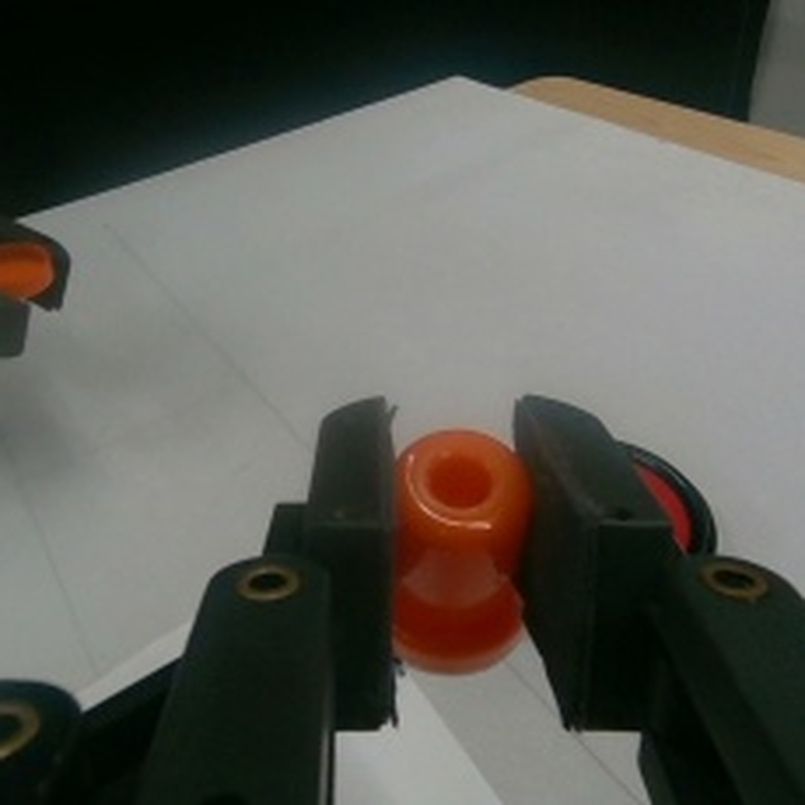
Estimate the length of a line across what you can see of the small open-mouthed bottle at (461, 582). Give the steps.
Actual size: about 3.0 cm
Endpoints: (459, 674), (465, 432)
Size in the image = sqrt((465 - 459)^2 + (674 - 432)^2) = 242 px
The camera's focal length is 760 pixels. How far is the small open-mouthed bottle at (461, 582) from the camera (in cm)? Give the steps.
Depth = focal length * actual size / size in the image = 760 * 3.0 / 242 = 9.4 cm
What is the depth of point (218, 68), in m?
0.69
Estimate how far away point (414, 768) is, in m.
0.18
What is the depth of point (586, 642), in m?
0.07
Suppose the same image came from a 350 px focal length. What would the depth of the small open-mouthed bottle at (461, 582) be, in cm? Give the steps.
Depth = focal length * actual size / size in the image = 350 * 3.0 / 242 = 4.3 cm
